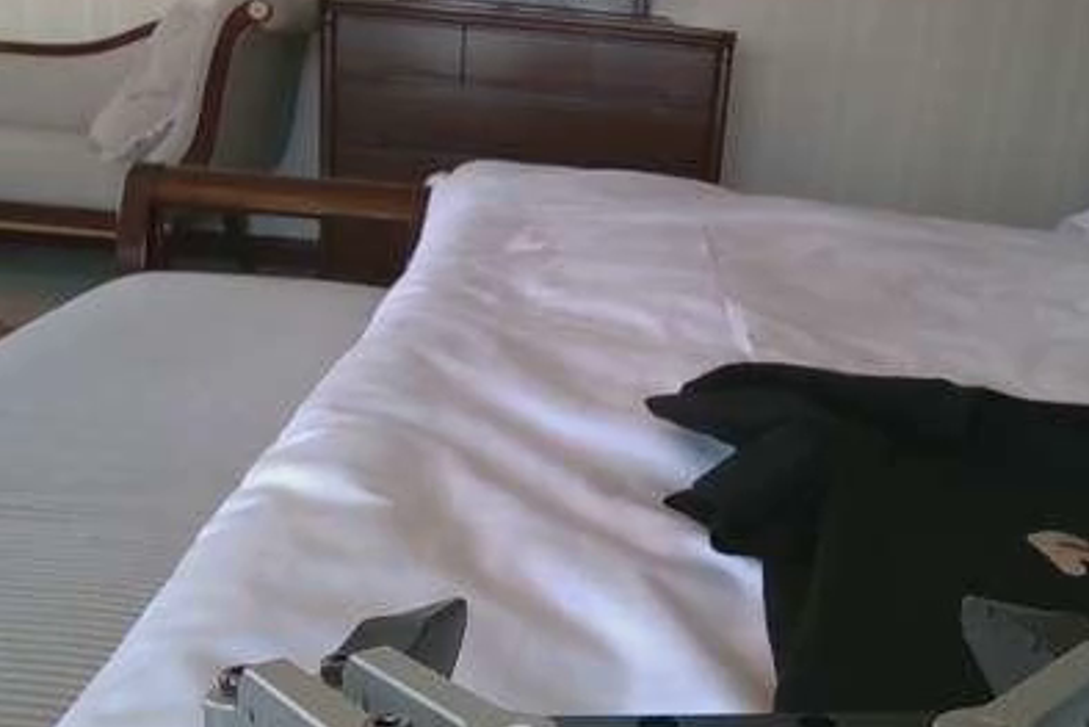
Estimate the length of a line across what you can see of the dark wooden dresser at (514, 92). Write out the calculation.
True size: about 112.2 cm
Edges: (324, 87), (724, 99)
Size in the image = sqrt((724 - 324)^2 + (99 - 87)^2) = 400 px
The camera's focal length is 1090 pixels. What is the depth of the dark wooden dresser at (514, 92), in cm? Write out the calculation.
Depth = focal length * true size / size in the image = 1090 * 112.2 / 400 = 305.7 cm
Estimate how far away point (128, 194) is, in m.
1.642
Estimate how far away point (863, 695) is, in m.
0.376
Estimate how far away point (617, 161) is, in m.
3.134
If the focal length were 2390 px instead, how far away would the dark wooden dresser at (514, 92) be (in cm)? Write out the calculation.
Depth = focal length * true size / size in the image = 2390 * 112.2 / 400 = 670.4 cm
